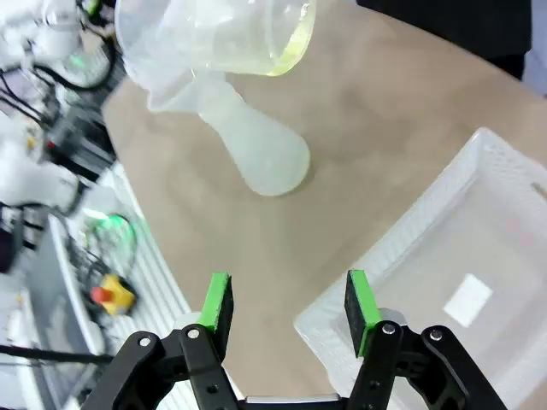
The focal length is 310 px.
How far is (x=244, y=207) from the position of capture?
0.47 meters

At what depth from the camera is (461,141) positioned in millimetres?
355

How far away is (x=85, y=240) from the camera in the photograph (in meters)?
0.78

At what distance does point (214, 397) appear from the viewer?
73 mm

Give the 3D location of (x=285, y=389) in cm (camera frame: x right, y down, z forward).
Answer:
(1.1, 22.6, 34.4)

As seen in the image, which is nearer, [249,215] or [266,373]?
[266,373]

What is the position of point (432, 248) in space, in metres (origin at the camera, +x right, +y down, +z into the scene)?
(0.183, 0.045, 0.329)

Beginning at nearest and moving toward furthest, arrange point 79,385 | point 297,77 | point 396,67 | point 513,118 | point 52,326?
1. point 513,118
2. point 396,67
3. point 297,77
4. point 79,385
5. point 52,326

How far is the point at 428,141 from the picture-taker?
37.5 cm

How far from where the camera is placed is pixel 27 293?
0.91 metres

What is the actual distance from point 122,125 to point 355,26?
61.9cm

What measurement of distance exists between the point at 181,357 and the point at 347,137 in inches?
15.54

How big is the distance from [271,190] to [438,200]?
0.717 ft

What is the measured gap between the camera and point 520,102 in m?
0.33

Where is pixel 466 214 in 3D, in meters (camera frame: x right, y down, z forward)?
(0.228, 0.005, 0.323)

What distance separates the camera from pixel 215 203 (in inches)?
19.41

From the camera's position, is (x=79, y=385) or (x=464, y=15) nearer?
(x=464, y=15)

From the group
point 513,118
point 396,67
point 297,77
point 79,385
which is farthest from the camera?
point 79,385

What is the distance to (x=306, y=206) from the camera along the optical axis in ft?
1.38

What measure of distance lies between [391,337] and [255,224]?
0.36m

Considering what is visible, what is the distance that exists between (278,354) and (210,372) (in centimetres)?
31.6

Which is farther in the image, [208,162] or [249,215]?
[208,162]

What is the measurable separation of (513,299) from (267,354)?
311 mm
